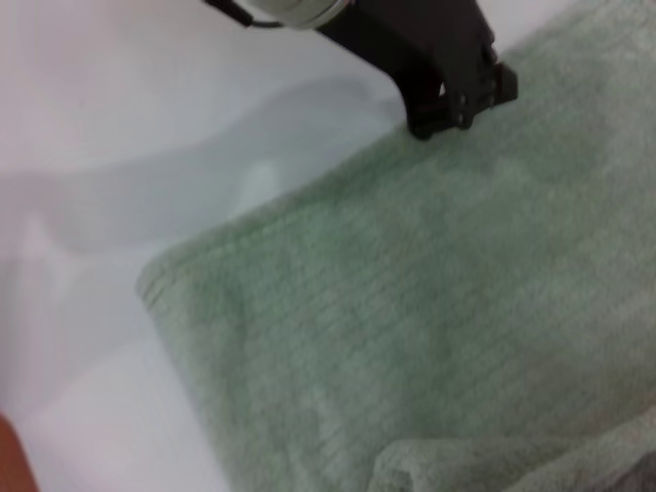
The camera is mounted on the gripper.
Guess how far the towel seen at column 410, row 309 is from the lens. The towel seen at column 410, row 309 sits about 302 millimetres away.
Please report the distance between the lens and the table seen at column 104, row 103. Around 401 millimetres.
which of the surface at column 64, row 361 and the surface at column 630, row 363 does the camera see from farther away The surface at column 64, row 361 is farther.
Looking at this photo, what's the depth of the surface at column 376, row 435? Maybe 276 millimetres.
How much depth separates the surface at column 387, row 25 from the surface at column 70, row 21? The gap is 184 millimetres.
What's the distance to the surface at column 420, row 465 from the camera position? About 265 millimetres from the camera.
